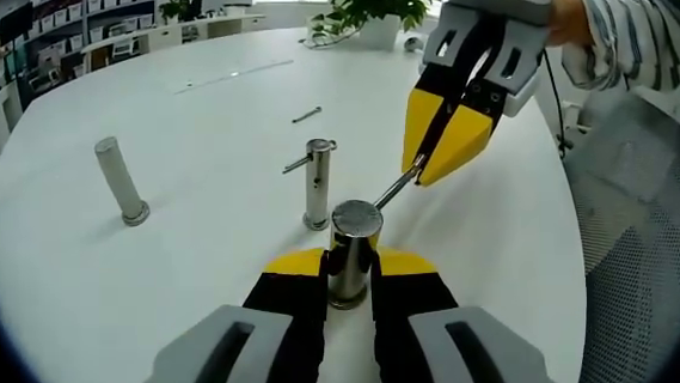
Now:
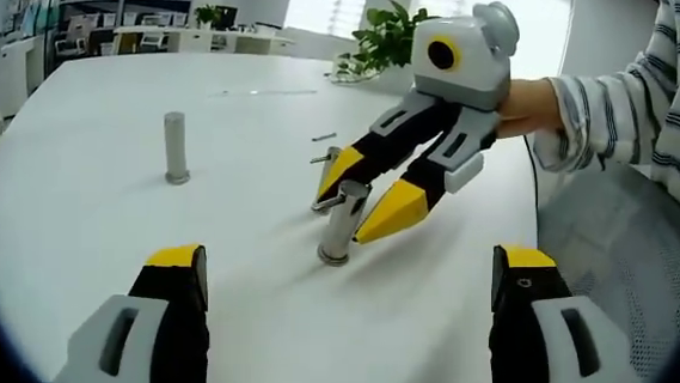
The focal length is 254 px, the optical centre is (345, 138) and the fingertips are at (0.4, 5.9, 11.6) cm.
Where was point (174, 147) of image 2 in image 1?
[117, 180]
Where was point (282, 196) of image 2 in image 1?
[264, 208]
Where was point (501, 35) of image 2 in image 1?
out of view
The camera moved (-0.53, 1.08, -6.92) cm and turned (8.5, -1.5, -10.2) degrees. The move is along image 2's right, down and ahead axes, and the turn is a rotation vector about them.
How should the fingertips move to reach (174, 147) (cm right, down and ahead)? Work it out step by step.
In image 1: (117, 180)
Lens distortion: too large to triangulate
Depth by eye ≈ 18.7 cm
Right of the camera ≈ -15.1 cm
Down from the camera ≈ 0.8 cm
Offset = (right, down, depth) - fingertips = (-15.1, 0.8, 18.7) - (0.4, 5.9, 11.6) = (-15.5, -5.1, 7.1) cm
Would the fingertips close on that exact spot? no
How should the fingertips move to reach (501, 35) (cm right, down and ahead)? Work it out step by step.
In image 1: out of view, so can't triangulate
Depth by eye ≈ 14.5 cm
Right of the camera ≈ 11.1 cm
Down from the camera ≈ -7.4 cm
Offset = (right, down, depth) - fingertips = (11.1, -7.4, 14.5) - (0.4, 5.9, 11.6) = (10.7, -13.3, 2.9) cm
Would the fingertips close on that exact spot? no
